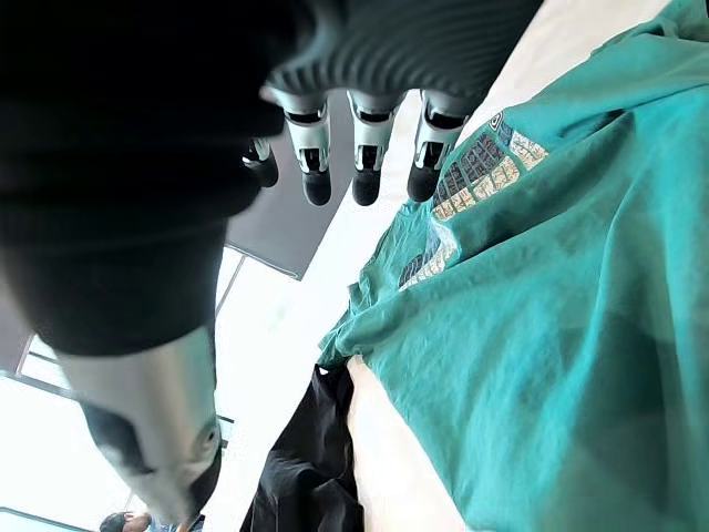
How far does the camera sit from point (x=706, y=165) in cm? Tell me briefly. Point (x=706, y=165) sits 14.9 cm from the camera.
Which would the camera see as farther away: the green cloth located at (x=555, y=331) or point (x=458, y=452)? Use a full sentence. From the camera's viewpoint, the farther of the green cloth located at (x=555, y=331) and point (x=458, y=452) is point (x=458, y=452).
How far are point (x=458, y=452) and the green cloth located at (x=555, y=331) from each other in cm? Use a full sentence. The real-world distance between point (x=458, y=452) and the green cloth located at (x=555, y=331) is approximately 10.0 cm.
